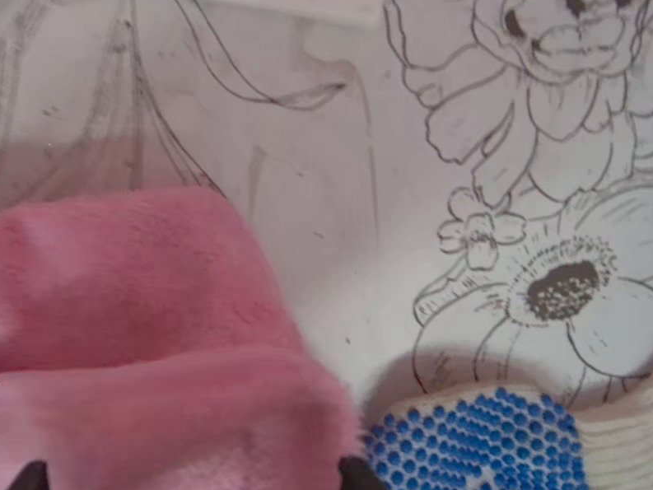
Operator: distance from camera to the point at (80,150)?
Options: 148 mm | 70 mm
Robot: 148 mm
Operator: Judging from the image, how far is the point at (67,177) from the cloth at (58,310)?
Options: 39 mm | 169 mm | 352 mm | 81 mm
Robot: 39 mm
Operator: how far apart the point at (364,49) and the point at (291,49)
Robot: 22 mm
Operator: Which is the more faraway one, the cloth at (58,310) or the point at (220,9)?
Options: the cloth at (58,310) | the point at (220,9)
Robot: the point at (220,9)
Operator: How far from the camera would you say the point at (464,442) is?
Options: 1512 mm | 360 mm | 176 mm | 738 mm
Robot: 176 mm
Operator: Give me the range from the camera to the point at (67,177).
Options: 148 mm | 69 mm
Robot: 148 mm
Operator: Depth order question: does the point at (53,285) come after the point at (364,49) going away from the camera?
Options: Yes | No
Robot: No
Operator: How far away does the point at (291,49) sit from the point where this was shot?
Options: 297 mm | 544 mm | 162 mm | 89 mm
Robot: 162 mm
